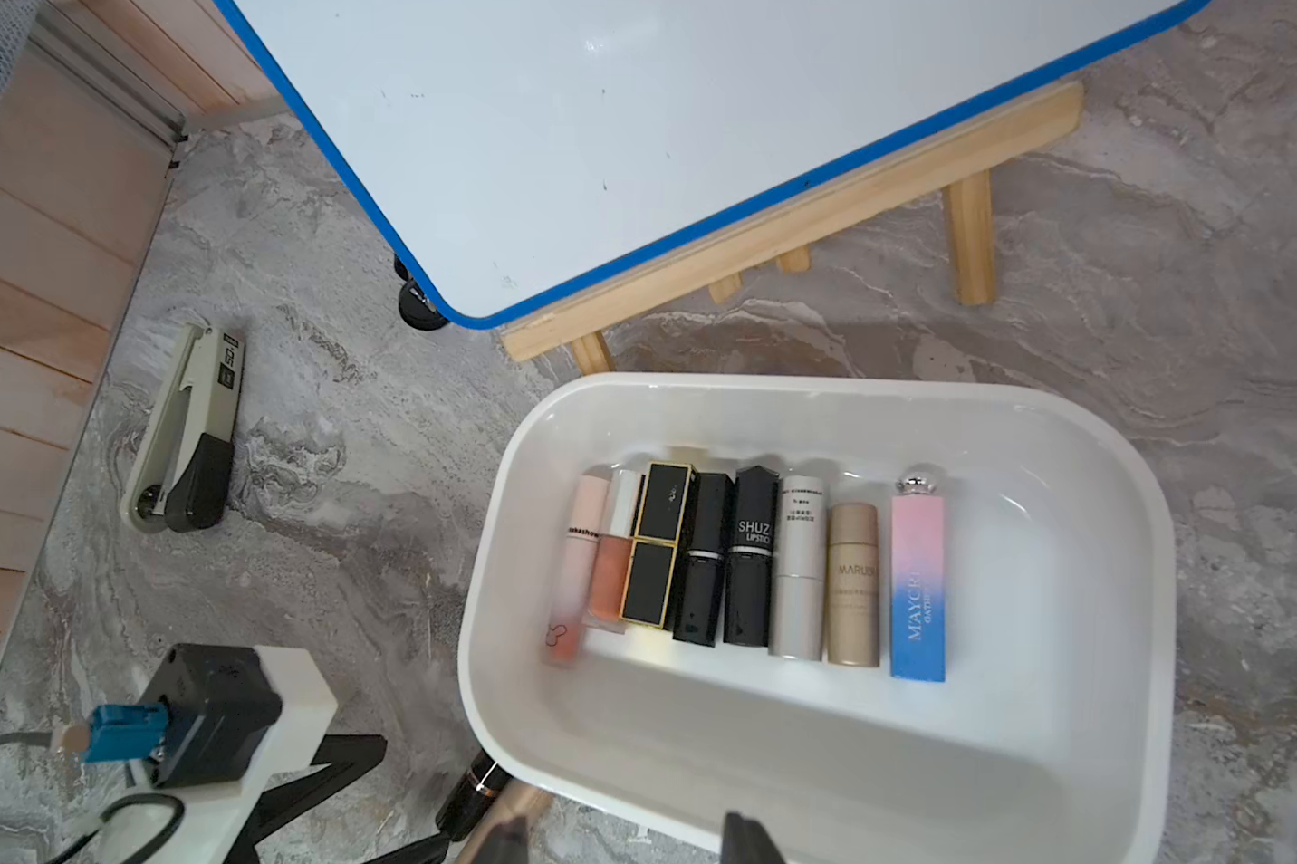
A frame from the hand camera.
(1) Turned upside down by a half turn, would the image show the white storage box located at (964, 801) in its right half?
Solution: no
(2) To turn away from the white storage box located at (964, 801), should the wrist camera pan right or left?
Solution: left
